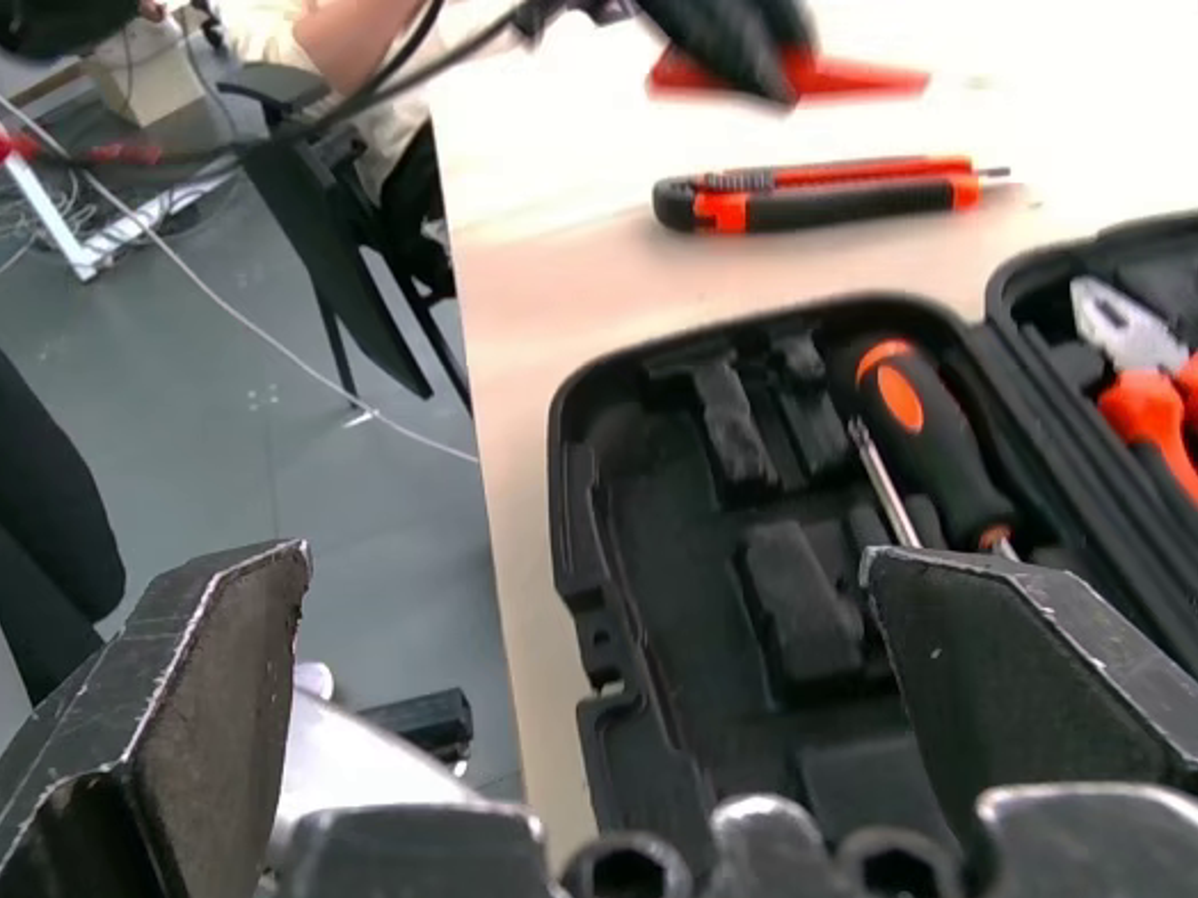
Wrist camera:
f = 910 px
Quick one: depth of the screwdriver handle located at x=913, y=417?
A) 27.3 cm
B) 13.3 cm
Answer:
A)
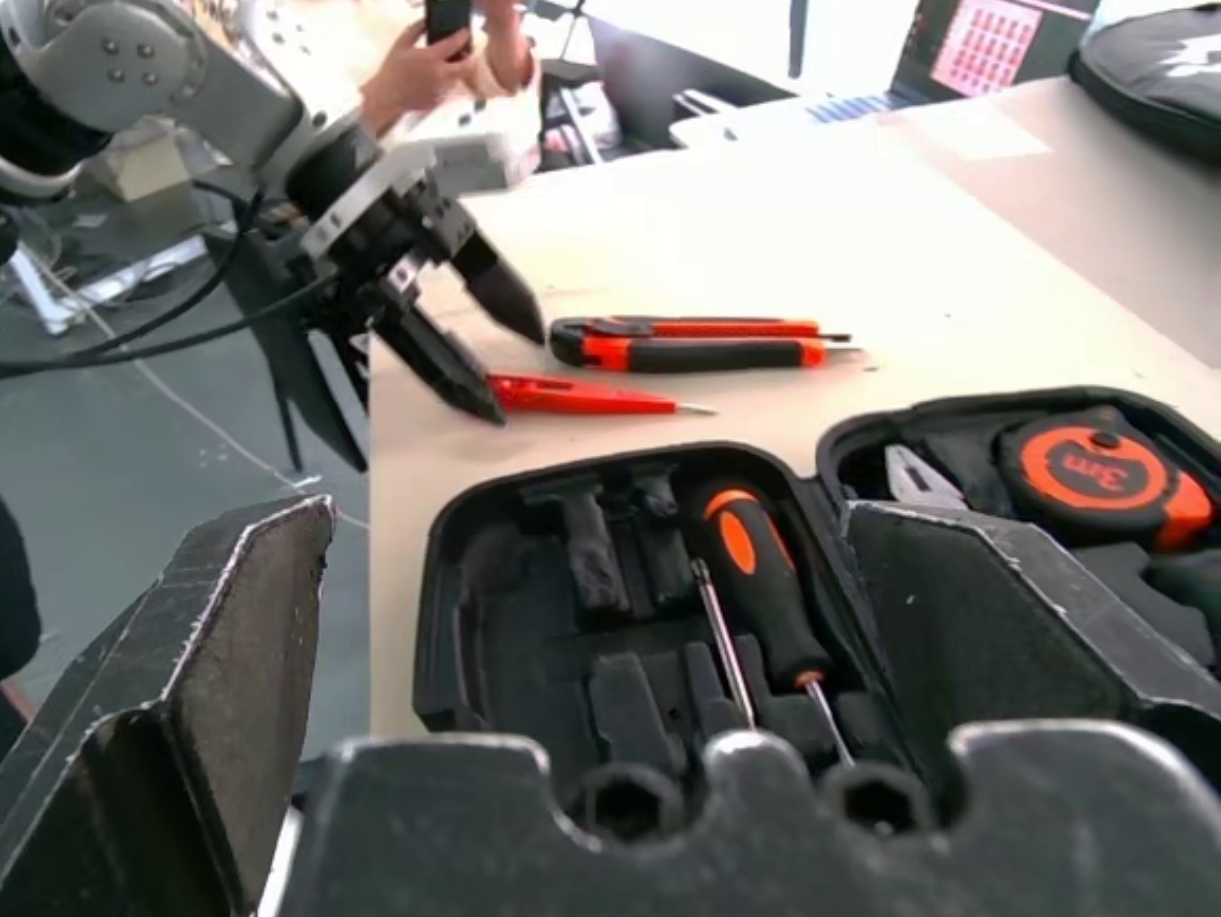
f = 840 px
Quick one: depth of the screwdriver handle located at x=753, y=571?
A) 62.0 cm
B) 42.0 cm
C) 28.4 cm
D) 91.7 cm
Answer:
C)
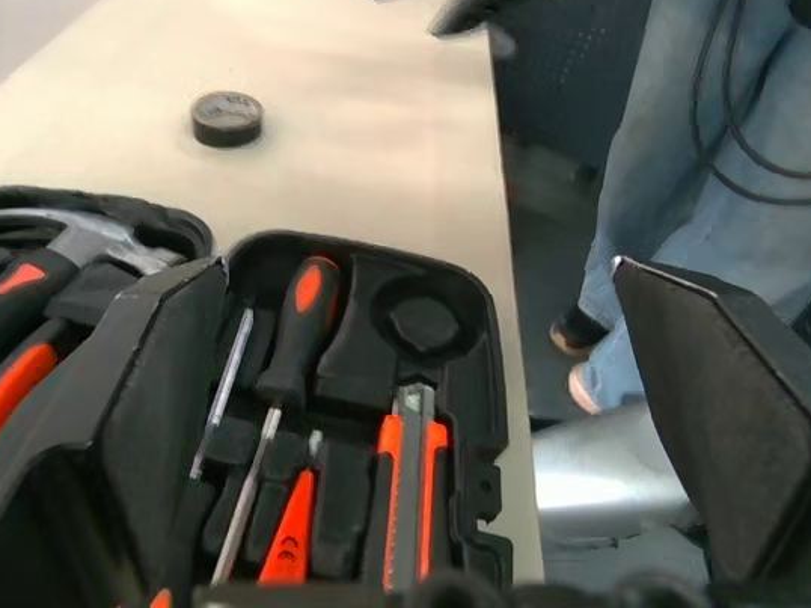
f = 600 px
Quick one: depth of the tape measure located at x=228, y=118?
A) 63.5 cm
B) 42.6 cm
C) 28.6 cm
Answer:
B)
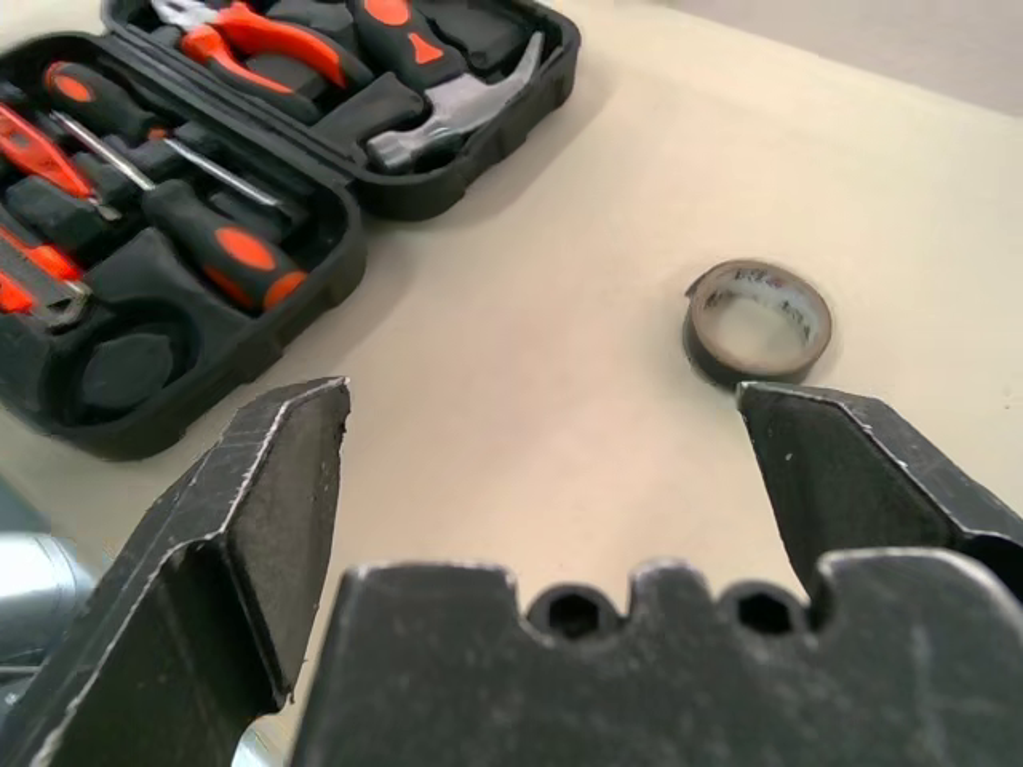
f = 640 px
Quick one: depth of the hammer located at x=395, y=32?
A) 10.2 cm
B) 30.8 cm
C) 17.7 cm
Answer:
B)
